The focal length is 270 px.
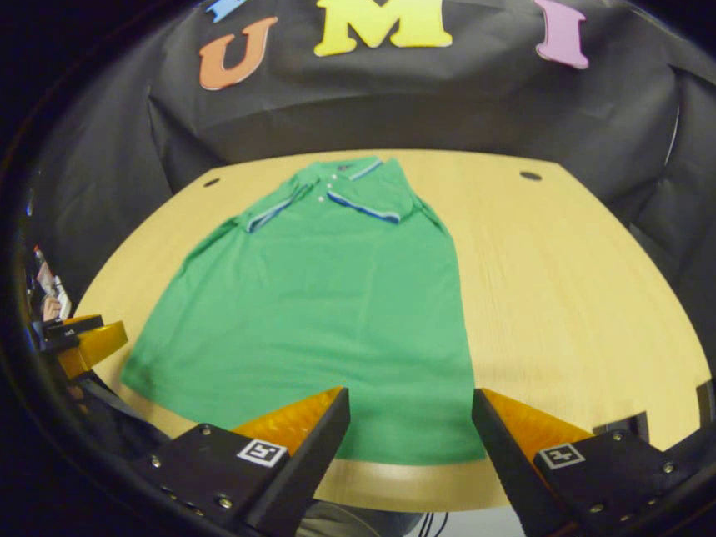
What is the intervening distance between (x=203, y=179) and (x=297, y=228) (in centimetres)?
63.1

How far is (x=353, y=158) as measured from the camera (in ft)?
2.13

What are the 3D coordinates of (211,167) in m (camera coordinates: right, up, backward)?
(-0.569, 0.417, -0.827)

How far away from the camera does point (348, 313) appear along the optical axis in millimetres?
268

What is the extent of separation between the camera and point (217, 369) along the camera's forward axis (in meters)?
0.23

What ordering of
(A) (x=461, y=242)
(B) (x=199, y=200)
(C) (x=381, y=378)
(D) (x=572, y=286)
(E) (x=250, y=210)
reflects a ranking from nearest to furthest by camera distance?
(C) (x=381, y=378)
(D) (x=572, y=286)
(A) (x=461, y=242)
(E) (x=250, y=210)
(B) (x=199, y=200)

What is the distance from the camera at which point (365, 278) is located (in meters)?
0.30

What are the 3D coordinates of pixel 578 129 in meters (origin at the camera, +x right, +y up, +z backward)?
(0.570, 0.455, -0.455)

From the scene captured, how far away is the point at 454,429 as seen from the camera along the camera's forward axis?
6.33 inches

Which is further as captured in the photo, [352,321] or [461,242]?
[461,242]

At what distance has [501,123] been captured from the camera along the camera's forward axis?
539 millimetres

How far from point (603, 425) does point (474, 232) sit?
0.32 m

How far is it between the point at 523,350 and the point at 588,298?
0.425ft

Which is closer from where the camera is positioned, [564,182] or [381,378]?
[381,378]

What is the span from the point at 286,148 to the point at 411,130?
37.7cm

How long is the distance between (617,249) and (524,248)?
0.18 m

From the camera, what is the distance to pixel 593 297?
0.740 feet

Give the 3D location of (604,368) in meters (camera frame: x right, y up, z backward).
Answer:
(0.231, -0.113, -0.159)

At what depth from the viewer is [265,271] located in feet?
1.10

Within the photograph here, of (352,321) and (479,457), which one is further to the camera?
(352,321)

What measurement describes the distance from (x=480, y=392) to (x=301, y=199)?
1.473 feet

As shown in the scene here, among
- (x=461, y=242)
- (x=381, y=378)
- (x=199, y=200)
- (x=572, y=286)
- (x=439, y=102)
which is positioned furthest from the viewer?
(x=199, y=200)

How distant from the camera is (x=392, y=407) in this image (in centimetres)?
18.5
